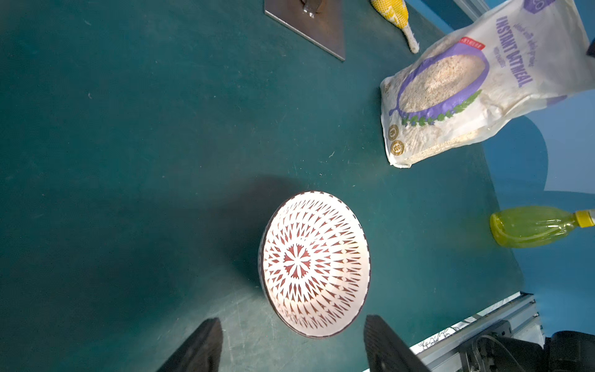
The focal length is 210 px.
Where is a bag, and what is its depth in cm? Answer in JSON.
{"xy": [509, 65], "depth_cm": 23.9}
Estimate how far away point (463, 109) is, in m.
0.269
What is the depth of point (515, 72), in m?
0.236
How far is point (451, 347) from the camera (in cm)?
33.6
